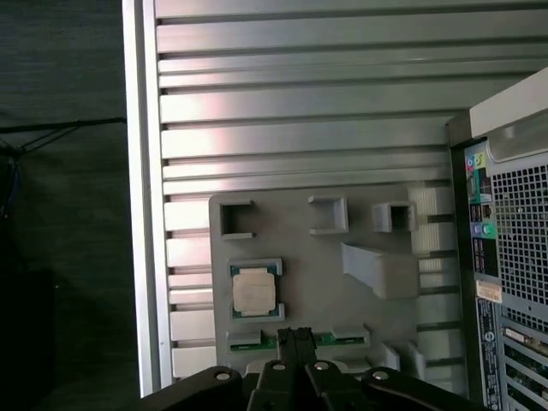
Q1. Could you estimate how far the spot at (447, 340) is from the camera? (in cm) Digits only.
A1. 37.3

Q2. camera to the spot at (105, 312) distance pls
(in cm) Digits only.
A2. 117.9

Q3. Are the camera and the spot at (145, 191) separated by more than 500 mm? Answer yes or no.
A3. no

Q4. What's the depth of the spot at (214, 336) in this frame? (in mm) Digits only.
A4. 369

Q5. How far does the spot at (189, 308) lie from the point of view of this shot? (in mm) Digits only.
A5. 372

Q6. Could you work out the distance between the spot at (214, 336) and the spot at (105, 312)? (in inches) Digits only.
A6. 38.9

